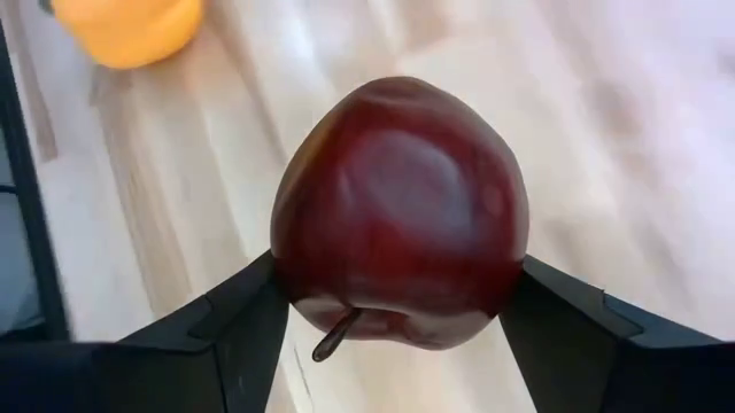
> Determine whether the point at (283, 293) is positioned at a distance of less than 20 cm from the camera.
yes
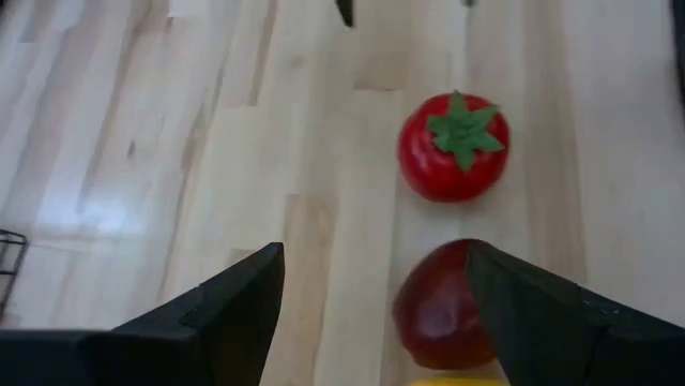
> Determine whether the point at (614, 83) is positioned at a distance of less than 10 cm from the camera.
no
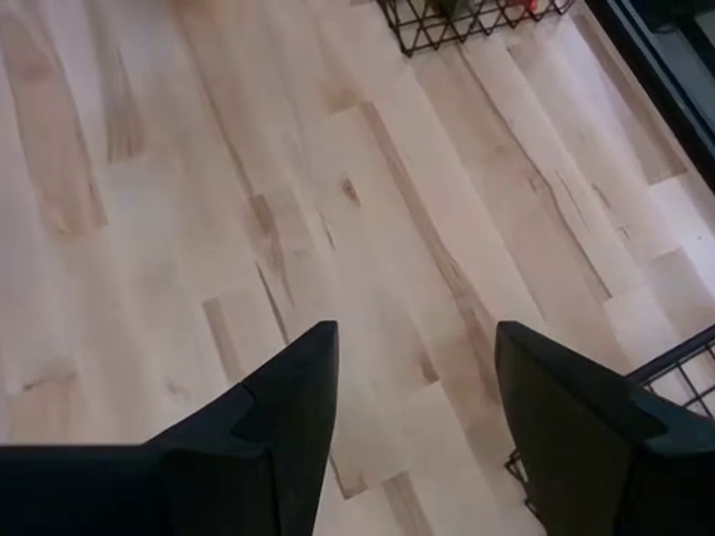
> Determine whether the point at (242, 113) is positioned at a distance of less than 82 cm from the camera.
yes
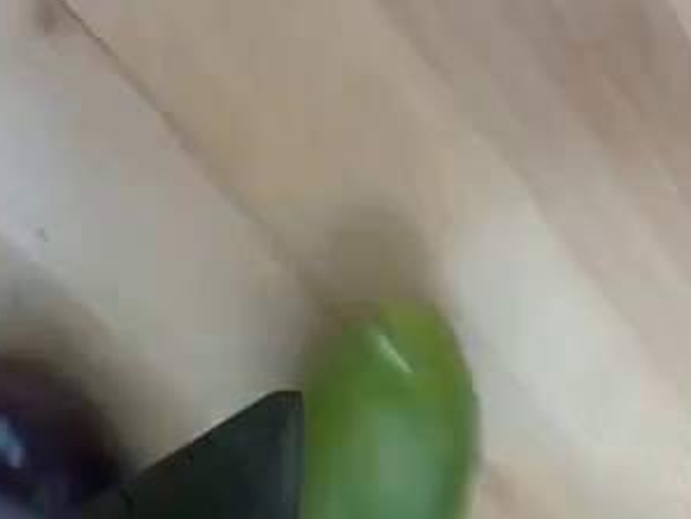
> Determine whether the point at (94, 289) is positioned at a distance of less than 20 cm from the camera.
yes
